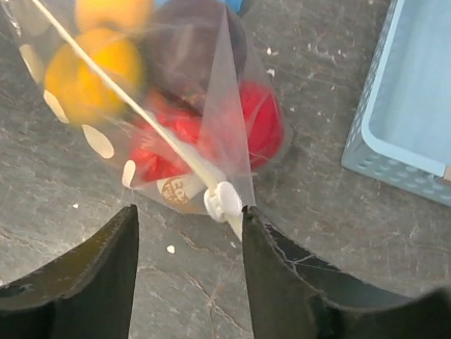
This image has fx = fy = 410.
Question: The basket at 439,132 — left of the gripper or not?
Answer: nope

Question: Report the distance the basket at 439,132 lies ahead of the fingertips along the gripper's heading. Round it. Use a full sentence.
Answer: The gripper's remaining advance to be level with the basket at 439,132 is 7 in.

